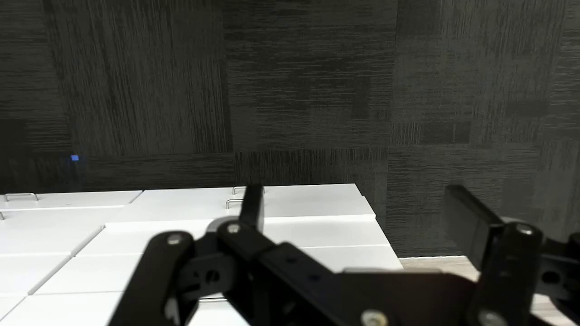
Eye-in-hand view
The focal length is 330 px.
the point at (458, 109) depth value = 123.6 cm
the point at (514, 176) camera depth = 133.3 cm
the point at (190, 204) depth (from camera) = 107.2 cm
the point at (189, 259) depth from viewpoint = 10.3 cm
